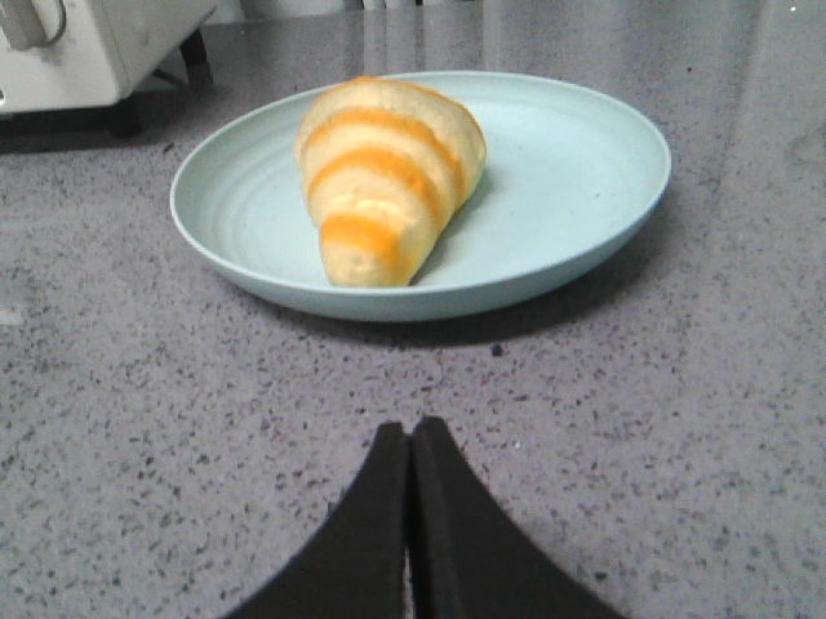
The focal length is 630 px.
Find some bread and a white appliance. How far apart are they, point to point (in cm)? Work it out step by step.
Bread: at (391, 154), depth ~ 23.6 cm
White appliance: at (70, 52), depth ~ 33.0 cm
Difference across the image ~ 18.5 cm
Depth difference = 33.0 - 23.6 = 9.4 cm
Distance = sqrt(difference across the image**2 + depth difference**2) = sqrt(18.5**2 + 9.4**2) = 20.8 cm
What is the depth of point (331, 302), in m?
0.20
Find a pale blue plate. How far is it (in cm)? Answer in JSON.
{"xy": [577, 170], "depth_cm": 28.9}
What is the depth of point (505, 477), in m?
0.16
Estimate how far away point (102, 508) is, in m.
0.17
